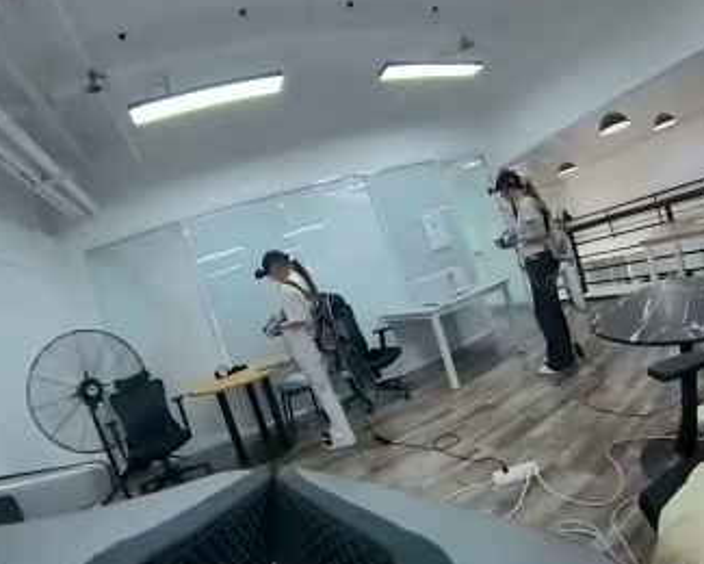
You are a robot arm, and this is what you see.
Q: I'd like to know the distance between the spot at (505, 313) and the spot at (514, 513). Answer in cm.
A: 412.0 centimetres
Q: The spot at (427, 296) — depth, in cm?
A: 353.8 centimetres
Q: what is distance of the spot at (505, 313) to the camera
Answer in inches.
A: 202.8 inches
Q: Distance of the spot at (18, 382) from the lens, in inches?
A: 61.2 inches
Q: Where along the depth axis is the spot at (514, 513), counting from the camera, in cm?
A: 140.2 centimetres
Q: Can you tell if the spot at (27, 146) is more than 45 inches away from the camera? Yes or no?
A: yes
